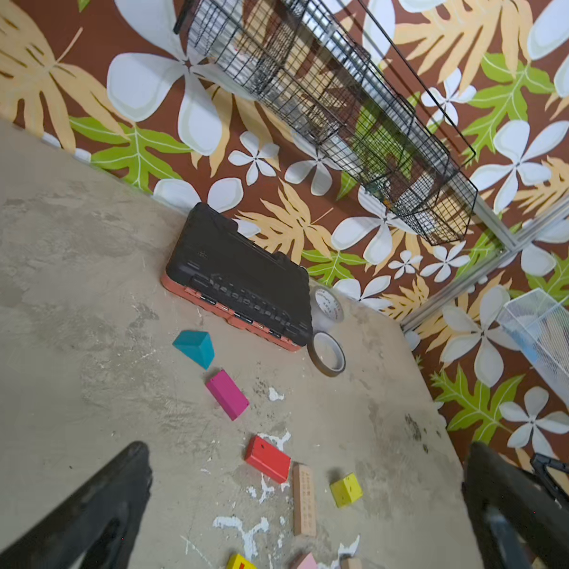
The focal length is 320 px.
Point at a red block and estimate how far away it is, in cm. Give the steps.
Pixel: (262, 455)
Endpoints: (248, 445), (288, 472)
Size in pixels = √((288 - 248)² + (472 - 445)²) = 48 px
Physical size ≈ 6.6 cm
Distance from the camera = focal length × physical size / size in pixels = 320 × 6.6 / 48 = 44.0 cm
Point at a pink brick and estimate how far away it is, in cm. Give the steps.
Pixel: (221, 386)
Endpoints: (214, 376), (242, 413)
Size in pixels = √((242 - 214)² + (413 - 376)²) = 46 px
Physical size ≈ 5.9 cm
Distance from the camera = focal length × physical size / size in pixels = 320 × 5.9 / 46 = 41.0 cm
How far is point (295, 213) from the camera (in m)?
0.724
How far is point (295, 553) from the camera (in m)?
0.383
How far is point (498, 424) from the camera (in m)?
0.796
